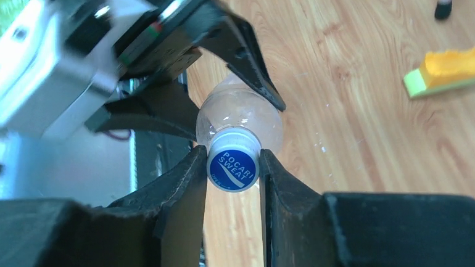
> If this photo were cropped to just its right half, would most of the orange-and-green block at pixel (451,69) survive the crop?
yes
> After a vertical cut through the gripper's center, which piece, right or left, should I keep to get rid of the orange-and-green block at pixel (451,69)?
left
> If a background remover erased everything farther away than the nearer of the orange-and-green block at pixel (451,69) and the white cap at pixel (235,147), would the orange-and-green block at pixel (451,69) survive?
no
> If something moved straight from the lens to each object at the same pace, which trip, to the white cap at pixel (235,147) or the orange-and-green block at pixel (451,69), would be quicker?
the white cap
